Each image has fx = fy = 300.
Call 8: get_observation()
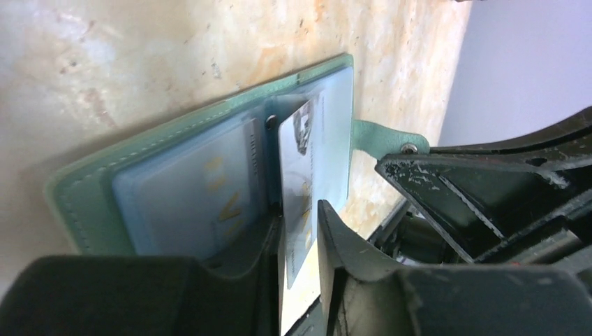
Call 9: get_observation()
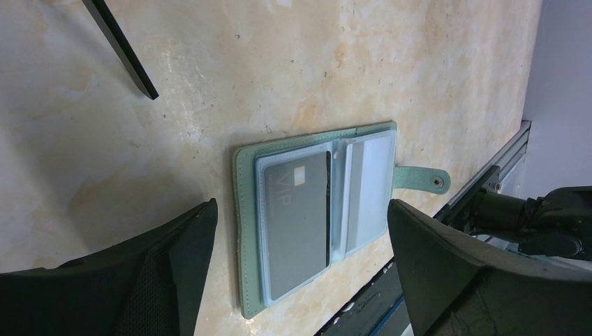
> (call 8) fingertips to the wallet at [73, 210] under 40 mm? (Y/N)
N
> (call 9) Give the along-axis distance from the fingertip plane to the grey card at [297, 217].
The grey card at [297, 217] is 15 mm ahead.
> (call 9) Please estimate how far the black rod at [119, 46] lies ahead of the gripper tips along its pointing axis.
It's 10 mm.
